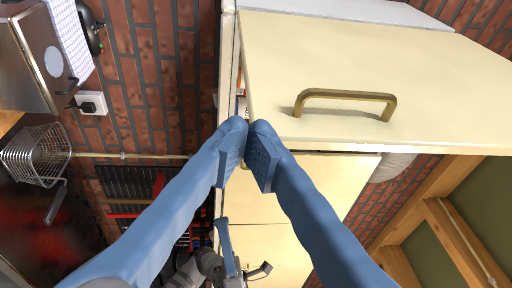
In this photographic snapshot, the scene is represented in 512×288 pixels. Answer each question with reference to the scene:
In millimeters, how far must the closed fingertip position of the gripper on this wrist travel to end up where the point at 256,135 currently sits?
22

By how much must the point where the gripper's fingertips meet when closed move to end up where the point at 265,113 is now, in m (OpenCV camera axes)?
(0.017, -0.027, 0.093)

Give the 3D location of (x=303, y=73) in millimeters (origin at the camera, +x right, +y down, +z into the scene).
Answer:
(64, -94, 352)

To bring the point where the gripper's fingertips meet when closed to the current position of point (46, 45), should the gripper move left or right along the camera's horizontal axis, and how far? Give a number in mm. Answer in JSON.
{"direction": "left", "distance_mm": 454}

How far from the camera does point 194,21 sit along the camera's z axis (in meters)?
0.796

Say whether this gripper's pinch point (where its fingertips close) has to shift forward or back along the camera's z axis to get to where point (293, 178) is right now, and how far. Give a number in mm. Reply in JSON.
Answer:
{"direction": "back", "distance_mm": 50}

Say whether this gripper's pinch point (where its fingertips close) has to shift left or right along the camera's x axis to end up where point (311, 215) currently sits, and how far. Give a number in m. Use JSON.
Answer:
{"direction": "right", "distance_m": 0.030}

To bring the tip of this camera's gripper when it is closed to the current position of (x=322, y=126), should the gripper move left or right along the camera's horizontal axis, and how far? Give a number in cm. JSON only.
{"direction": "right", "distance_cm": 7.4}

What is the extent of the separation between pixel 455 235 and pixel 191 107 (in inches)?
55.28

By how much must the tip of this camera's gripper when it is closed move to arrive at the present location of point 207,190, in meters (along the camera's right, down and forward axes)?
(-0.017, 0.027, -0.047)

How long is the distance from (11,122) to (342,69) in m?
0.834

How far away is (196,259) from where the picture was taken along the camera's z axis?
942 millimetres

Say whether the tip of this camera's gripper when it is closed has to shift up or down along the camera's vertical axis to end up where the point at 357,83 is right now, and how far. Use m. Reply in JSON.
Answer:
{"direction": "up", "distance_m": 0.076}

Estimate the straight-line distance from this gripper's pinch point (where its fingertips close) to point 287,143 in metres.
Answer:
0.080

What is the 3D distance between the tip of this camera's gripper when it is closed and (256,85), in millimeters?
150

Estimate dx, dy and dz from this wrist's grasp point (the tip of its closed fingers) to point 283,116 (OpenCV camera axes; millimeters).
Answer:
(35, -24, 93)

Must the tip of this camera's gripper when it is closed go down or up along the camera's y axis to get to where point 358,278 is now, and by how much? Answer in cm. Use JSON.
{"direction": "down", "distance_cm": 4.7}

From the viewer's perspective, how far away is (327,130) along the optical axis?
0.858ft

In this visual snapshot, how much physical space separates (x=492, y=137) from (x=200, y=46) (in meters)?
0.771

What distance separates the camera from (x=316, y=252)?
105 mm
